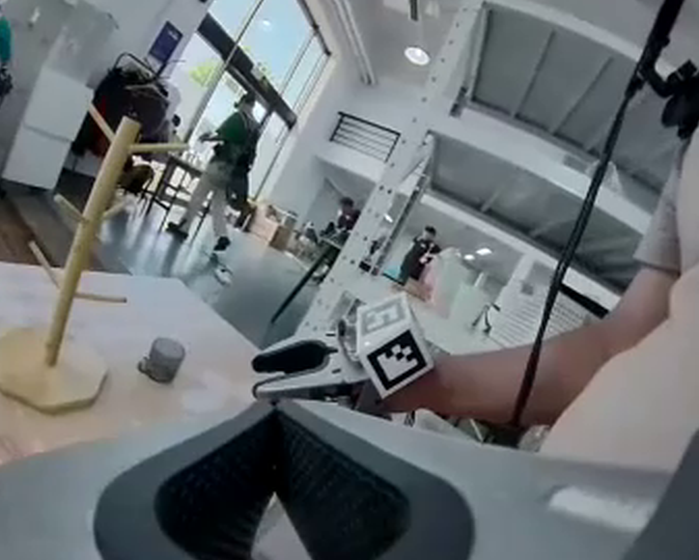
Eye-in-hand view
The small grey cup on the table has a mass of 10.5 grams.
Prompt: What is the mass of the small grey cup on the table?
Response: 10.5 grams

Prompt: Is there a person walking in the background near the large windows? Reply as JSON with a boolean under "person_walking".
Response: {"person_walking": true}

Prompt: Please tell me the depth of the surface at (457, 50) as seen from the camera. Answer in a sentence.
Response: From the lens, the surface at (457, 50) is about 66.0cm away.

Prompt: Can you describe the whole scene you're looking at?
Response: I'm looking at a tilted view of a bright, open indoor workspace with tall windows and several people in the background. On a pale tabletop at the left are a yellowish stand with pegs and a small grey cup. Someone's arm reaches in from the right toward a gripper-like device with a marker cube, and my own dark gripper jaws fill the bottom of the view.

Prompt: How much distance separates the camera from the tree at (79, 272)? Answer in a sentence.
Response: The camera is separated from the tree at (79, 272) by 27.9cm.

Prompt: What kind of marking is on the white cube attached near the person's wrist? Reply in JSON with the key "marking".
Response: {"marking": "black and white square fiducial pattern"}

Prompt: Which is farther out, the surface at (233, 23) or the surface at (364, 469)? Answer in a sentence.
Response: Between the surface at (233, 23) and the surface at (364, 469), the more distant from the lens is the surface at (233, 23).

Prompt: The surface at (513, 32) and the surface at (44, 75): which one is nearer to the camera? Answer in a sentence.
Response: Between the surface at (513, 32) and the surface at (44, 75), the one closer to the camera is the surface at (513, 32).

